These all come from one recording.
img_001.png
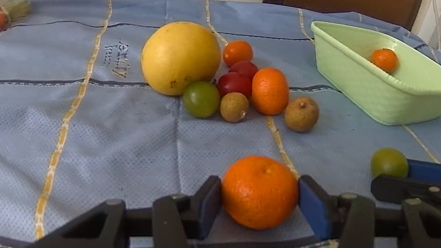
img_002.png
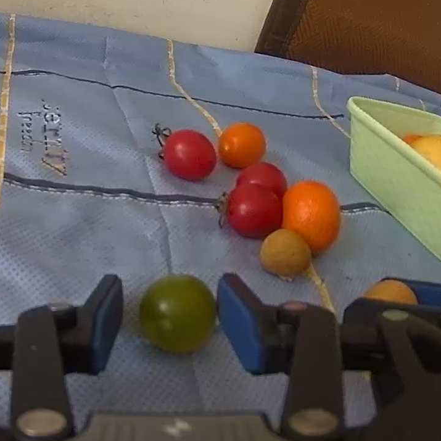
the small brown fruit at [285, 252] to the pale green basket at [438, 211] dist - 5 inches.
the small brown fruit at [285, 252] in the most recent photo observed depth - 8 inches.
